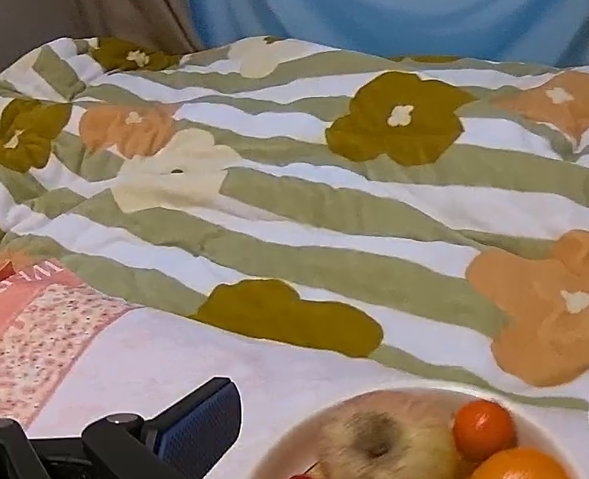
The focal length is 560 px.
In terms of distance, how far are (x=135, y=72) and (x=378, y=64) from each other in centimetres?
70.4

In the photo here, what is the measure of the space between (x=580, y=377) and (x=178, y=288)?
540mm

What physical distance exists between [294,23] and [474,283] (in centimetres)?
113.3

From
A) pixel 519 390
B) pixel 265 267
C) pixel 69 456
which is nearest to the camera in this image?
pixel 69 456

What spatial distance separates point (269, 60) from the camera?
127.1 cm

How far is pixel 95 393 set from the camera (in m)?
0.418

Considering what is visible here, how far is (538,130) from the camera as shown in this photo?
0.832 metres

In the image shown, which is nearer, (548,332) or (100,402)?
(100,402)

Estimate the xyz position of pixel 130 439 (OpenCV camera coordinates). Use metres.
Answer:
(-0.028, 0.033, 0.089)

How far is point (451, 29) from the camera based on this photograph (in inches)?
54.02

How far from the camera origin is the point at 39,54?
133.3 centimetres

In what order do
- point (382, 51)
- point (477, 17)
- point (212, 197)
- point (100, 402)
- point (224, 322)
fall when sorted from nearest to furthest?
point (100, 402), point (224, 322), point (212, 197), point (477, 17), point (382, 51)

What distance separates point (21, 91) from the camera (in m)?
1.288

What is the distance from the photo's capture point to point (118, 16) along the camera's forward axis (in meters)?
1.594

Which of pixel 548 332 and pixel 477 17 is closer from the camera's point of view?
pixel 548 332

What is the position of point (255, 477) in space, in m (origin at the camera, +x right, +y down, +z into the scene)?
(-0.026, 0.133, 0.305)

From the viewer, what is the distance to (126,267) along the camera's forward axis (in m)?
0.867

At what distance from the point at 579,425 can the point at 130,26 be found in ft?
5.392

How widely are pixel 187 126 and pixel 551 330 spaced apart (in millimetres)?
796

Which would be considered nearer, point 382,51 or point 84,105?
point 84,105

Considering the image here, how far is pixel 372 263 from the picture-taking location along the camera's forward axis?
2.407ft

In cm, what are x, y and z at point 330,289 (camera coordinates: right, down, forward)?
(4.5, 6.4, 72.4)

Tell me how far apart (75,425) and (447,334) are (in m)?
0.413
